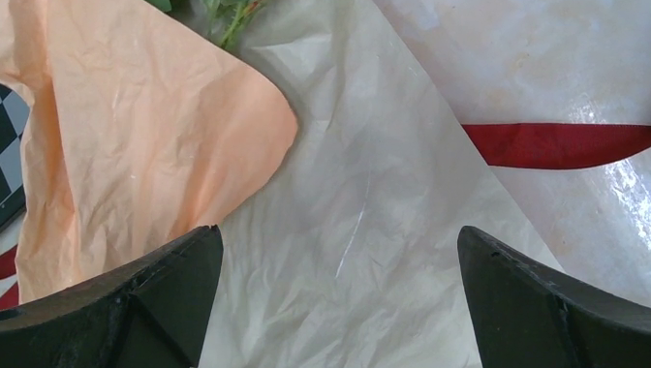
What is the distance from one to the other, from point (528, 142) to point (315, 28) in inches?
5.84

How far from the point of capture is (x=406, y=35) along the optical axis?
0.805 feet

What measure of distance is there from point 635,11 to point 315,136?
0.186 m

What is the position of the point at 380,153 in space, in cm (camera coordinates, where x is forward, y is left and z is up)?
(25.6, -3.4, 1.9)

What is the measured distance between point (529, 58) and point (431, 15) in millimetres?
61

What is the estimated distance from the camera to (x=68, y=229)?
1.079ft

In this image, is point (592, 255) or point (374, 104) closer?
point (592, 255)

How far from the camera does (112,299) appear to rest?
0.278ft

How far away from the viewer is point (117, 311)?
0.084 m

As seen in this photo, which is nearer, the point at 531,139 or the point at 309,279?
the point at 531,139

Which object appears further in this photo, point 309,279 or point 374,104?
point 309,279

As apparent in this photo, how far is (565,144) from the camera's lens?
213 millimetres

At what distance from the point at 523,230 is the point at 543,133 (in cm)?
5.4

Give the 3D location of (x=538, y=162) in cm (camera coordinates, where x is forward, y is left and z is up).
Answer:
(21.9, -11.5, 1.2)

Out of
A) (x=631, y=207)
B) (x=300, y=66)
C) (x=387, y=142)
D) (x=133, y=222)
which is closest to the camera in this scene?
(x=631, y=207)

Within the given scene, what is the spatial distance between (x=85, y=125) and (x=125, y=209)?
6.3 centimetres

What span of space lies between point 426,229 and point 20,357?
213 mm

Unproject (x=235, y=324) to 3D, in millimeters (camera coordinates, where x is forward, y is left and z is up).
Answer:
(308, 64, -102)

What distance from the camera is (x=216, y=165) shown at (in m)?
0.281

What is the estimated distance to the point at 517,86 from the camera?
0.727ft

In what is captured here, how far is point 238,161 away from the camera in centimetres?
27.9

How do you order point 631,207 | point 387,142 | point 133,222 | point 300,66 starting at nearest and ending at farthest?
point 631,207, point 387,142, point 300,66, point 133,222

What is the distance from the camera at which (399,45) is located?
24.7 cm
